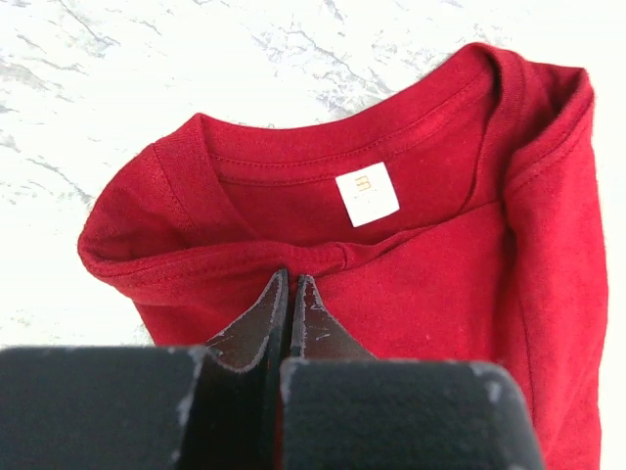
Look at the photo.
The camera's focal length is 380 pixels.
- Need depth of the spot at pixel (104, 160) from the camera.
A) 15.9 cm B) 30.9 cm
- A
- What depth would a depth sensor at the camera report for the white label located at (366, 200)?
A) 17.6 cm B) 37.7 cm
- A
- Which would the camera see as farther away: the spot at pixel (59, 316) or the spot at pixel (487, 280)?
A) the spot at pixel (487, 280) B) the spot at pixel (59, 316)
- A
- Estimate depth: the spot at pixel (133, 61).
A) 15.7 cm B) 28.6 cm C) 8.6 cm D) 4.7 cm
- A
